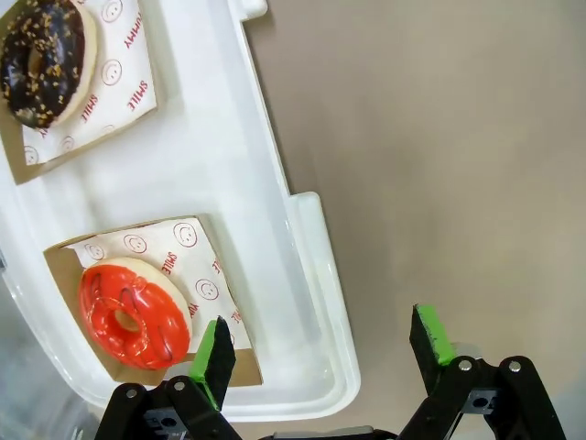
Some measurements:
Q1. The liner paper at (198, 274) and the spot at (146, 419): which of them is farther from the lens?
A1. The liner paper at (198, 274)

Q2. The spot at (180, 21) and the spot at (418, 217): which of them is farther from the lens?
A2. The spot at (418, 217)

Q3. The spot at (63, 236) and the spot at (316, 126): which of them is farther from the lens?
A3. The spot at (63, 236)

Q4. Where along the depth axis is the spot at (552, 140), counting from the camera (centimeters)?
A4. Approx. 17.2 cm

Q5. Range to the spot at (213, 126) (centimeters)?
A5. Approx. 18.4 cm

